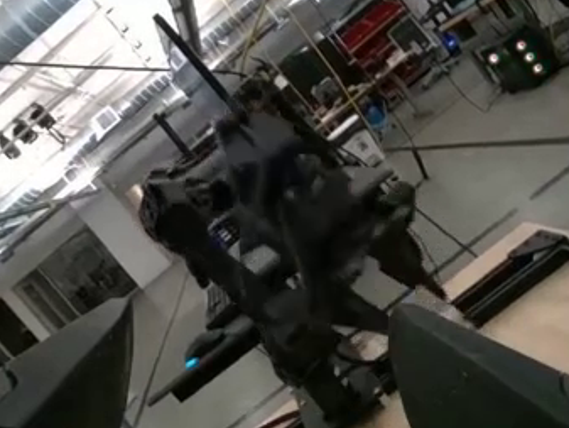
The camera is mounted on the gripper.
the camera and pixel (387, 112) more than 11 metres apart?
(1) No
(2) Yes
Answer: 1
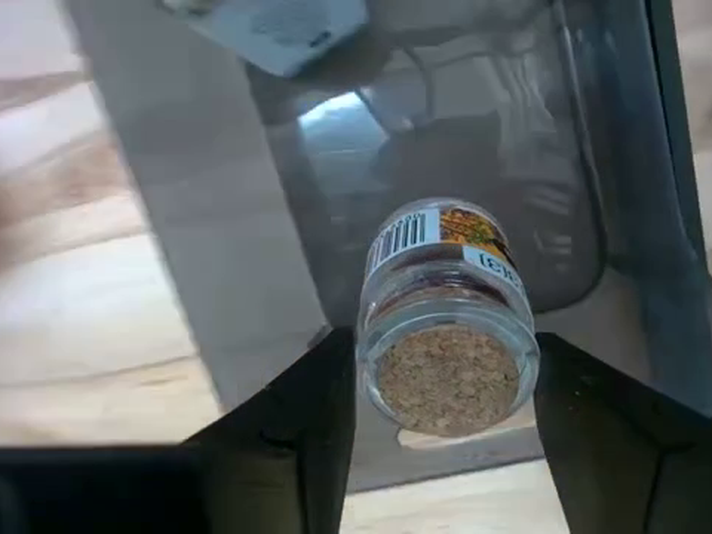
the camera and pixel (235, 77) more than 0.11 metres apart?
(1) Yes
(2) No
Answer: 1
